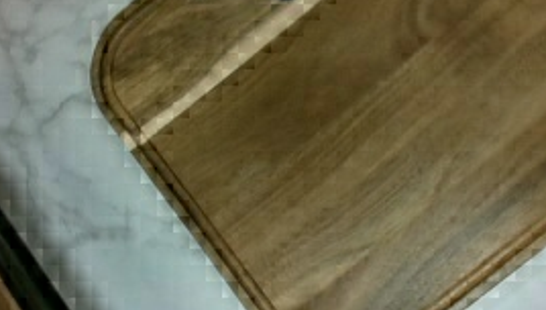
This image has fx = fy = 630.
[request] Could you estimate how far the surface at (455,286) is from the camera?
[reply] About 401 mm.
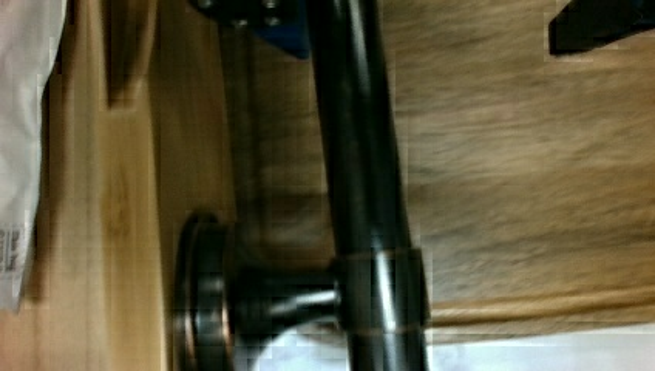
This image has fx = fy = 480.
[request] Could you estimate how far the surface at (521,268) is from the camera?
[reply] About 200 mm.
